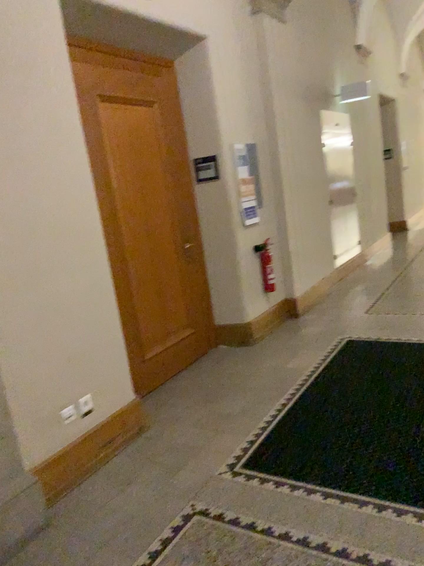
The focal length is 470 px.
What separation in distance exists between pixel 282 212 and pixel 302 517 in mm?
3434

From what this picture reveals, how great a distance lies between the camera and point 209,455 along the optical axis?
2.61 meters

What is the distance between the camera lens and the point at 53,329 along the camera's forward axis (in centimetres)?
251

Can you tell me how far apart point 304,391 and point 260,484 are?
40.1 inches

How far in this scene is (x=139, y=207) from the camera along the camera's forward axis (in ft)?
11.9

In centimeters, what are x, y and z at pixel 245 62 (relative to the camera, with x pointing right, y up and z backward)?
(33, 210, -457)

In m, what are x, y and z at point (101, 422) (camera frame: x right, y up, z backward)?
(-0.65, -0.86, -2.78)

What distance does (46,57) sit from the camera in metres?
2.54

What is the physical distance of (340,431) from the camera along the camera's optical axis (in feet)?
8.70

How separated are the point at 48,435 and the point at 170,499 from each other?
72 centimetres

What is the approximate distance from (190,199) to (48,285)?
6.49 feet

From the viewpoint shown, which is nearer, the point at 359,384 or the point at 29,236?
the point at 29,236

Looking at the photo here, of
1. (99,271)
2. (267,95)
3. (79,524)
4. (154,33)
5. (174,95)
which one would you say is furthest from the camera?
(267,95)

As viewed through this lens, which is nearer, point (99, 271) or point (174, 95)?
point (99, 271)

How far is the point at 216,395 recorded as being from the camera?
3385mm

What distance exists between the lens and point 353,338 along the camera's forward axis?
410 centimetres

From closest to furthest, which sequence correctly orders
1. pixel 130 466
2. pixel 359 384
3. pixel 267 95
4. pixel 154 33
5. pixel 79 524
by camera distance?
pixel 79 524
pixel 130 466
pixel 359 384
pixel 154 33
pixel 267 95

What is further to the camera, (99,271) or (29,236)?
(99,271)

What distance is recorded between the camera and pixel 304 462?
2416 millimetres

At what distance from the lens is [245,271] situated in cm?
436

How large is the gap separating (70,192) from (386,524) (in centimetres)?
224

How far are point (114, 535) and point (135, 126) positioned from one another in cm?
277

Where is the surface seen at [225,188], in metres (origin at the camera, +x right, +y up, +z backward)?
(0.13, 0.79, -4.17)
